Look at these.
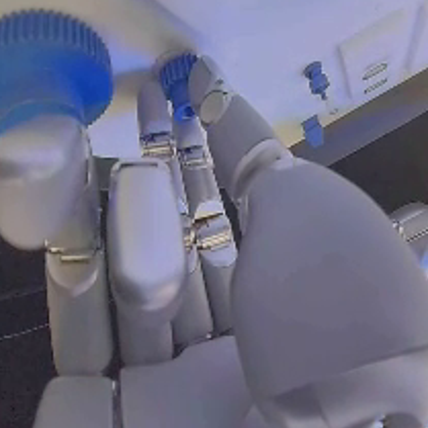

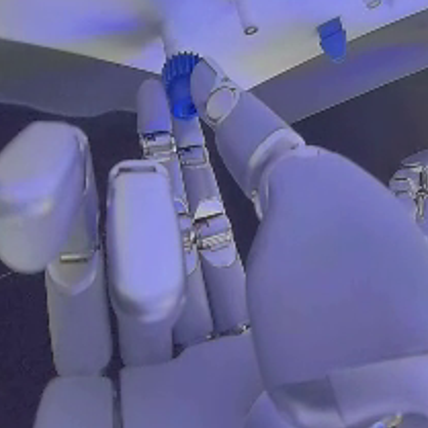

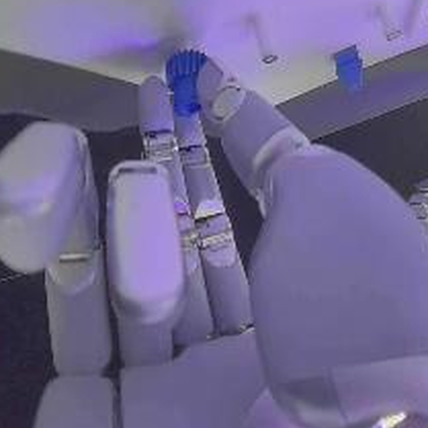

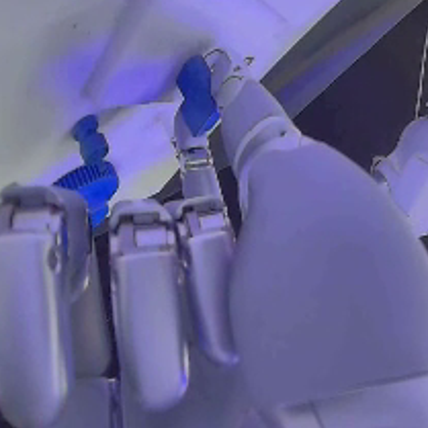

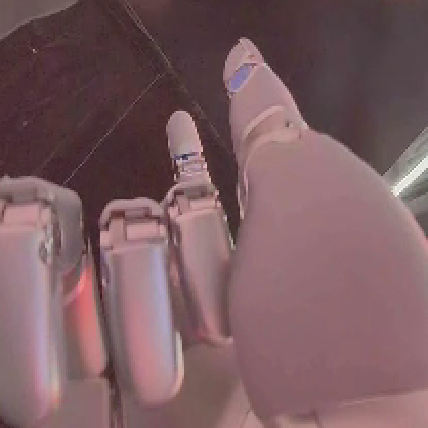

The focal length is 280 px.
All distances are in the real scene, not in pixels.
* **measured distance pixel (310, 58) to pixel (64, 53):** 94.4 cm
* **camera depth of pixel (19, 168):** 64.9 cm
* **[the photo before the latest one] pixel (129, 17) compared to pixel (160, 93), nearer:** Pixel (129, 17)
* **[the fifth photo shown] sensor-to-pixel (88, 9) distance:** 85.0 cm
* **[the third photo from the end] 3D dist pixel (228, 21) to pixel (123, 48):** 5.1 cm
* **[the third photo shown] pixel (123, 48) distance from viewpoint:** 11.8 cm
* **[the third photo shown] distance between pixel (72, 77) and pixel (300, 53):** 14.3 cm
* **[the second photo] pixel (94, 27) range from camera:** 11.4 cm
